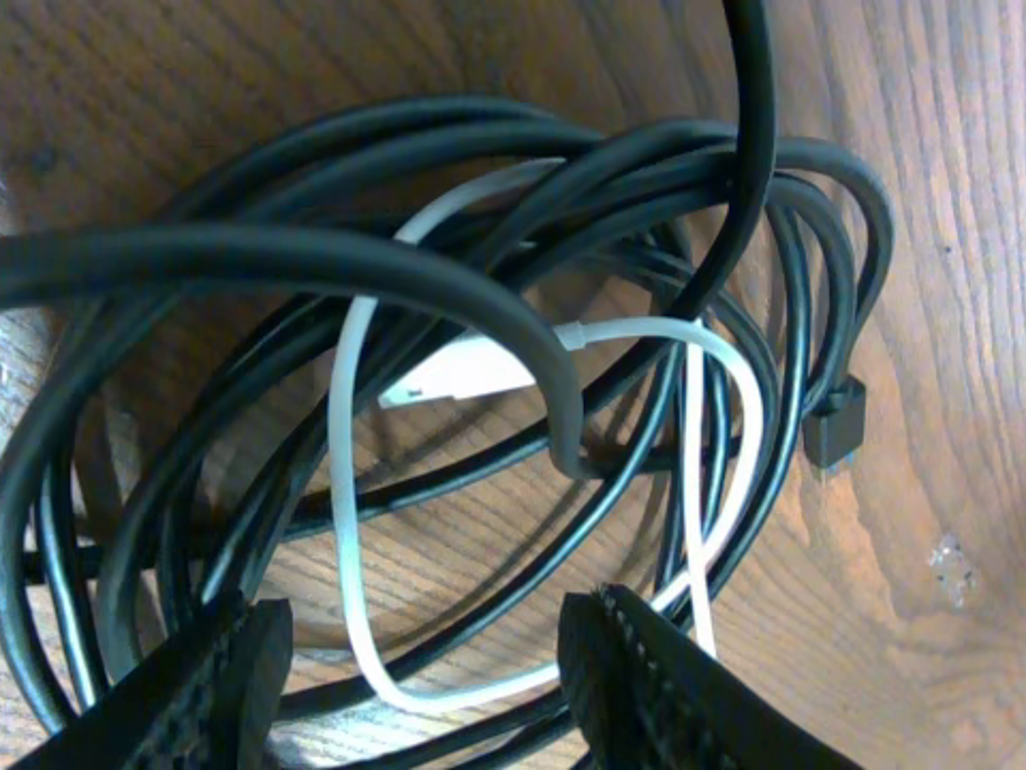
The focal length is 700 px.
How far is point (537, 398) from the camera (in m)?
0.136
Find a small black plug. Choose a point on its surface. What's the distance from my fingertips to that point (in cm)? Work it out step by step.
Where the fingertips would meet: pixel (415, 633), depth ~ 9.5 cm
Small black plug: pixel (832, 426), depth ~ 18.0 cm
Ahead = object depth - fingertip depth = 18.0 - 9.5 = 8.5 cm
Right of the fingertips ~ 10.8 cm
Down from the fingertips ~ -2.3 cm
Distance = sqrt(ahead**2 + right**2 + down**2) = sqrt(8.5**2 + 10.8**2 + (-2.3)**2) = 13.9 cm
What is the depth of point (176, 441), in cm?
9.2
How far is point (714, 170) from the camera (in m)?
0.097
